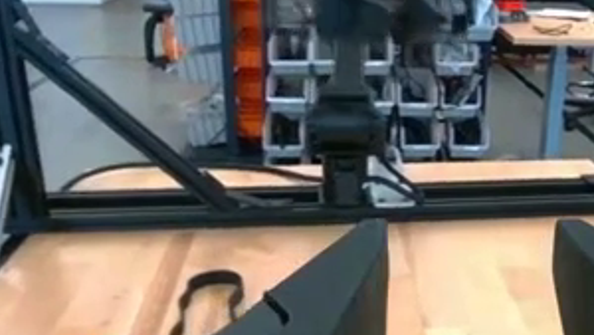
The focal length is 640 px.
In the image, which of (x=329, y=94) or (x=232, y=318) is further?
(x=329, y=94)

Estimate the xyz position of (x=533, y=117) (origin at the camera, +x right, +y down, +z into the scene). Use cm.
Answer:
(123.5, -25.7, 318.9)

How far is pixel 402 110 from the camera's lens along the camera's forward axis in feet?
7.519

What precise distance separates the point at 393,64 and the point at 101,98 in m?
1.645

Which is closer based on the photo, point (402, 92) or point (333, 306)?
point (333, 306)

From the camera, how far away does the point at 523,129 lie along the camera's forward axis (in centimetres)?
304.0

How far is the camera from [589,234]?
92mm

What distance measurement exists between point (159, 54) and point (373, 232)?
4.424 metres

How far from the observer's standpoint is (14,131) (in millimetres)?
728

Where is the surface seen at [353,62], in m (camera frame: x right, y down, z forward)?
(0.065, -0.119, 0.718)

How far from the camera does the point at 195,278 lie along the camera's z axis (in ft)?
2.169

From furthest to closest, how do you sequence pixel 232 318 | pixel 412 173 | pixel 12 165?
1. pixel 412 173
2. pixel 12 165
3. pixel 232 318

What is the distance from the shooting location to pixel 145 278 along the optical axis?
0.680m

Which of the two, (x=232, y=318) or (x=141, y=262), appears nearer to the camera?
(x=232, y=318)

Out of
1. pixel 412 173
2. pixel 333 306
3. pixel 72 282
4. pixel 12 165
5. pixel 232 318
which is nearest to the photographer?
pixel 333 306

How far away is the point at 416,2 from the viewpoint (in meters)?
0.518

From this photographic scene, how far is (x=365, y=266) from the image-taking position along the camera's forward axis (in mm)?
85

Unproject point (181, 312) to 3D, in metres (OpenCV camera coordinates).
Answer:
(-0.102, 0.131, 0.618)

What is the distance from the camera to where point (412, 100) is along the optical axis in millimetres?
2312

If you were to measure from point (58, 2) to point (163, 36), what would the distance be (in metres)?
1.698

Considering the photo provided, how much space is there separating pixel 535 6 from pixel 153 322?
2530mm

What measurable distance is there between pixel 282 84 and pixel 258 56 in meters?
0.240

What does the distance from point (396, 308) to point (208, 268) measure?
20.3 cm
